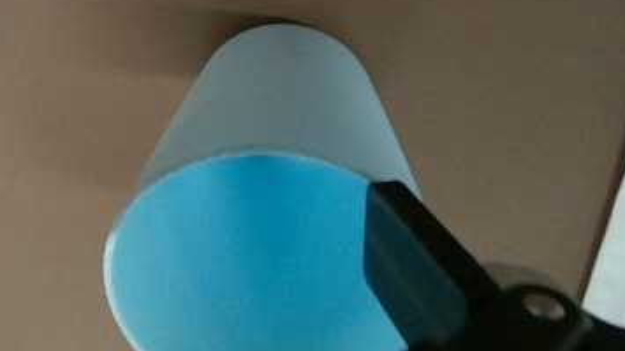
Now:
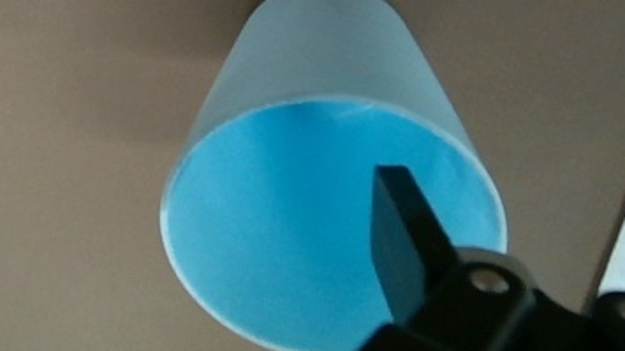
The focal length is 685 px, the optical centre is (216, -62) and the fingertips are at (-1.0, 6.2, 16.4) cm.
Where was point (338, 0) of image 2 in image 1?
[297, 46]
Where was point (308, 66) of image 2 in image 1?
[261, 117]
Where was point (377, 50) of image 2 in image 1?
[326, 97]
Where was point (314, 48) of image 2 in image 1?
[262, 96]
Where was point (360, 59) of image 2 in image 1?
[306, 107]
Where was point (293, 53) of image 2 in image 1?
[241, 101]
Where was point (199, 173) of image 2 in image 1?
[147, 220]
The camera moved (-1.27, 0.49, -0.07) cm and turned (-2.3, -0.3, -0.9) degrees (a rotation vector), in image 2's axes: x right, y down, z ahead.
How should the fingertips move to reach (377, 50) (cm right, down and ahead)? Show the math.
Match in image 1: (326, 97)
Lens distortion: small
Corrected for the turn = (326, 97) rotated by (2.3, 0.3, 0.9) degrees = (326, 70)
Parallax in x = 326 − 377 = -51 px
Pixels from centre = 326 − 216 = 110 px
Depth = (focal length × move right − pixels from centre × move ahead) ÷ parallax = (685 × (-1.27) − 110 × (-0.07)) ÷ (-51) = (-869.95 − (-7.7)) ÷ (-51) = -862.25 ÷ (-51) = 16.9 cm
Right of the camera = (x − centre x) × depth ÷ focal length = (377 − 216) × 16.9 ÷ 685 = 4.0 cm
Down from the camera = (y − centre y) × depth ÷ focal length = (50 − (-62)) × 16.9 ÷ 685 = 2.8 cm
Offset = (right, down, depth) − fingertips = (4.0, 2.8, 16.9) − (-1.0, 6.2, 16.4) = (5.0, -3.4, 0.5) cm
Would the fingertips close on that exact spot? no
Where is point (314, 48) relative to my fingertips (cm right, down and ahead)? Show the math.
Match in image 1: (262, 96)
Lens distortion: small
Corrected for the turn = (262, 96) rotated by (2.3, 0.3, 0.9) degrees = (263, 68)
Parallax in x = 263 − 314 = -51 px
Pixels from centre = 263 − 216 = 47 px
Depth = (focal length × move right − pixels from centre × move ahead) ÷ parallax = (685 × (-1.27) − 47 × (-0.07)) ÷ (-51) = (-869.95 − (-3.29)) ÷ (-51) = -866.66 ÷ (-51) = 17.0 cm
Right of the camera = (x − centre x) × depth ÷ focal length = (314 − 216) × 17.0 ÷ 685 = 2.4 cm
Down from the camera = (y − centre y) × depth ÷ focal length = (48 − (-62)) × 17.0 ÷ 685 = 2.7 cm
Offset = (right, down, depth) − fingertips = (2.4, 2.7, 17.0) − (-1.0, 6.2, 16.4) = (3.4, -3.5, 0.6) cm
Would the fingertips close on that exact spot? no
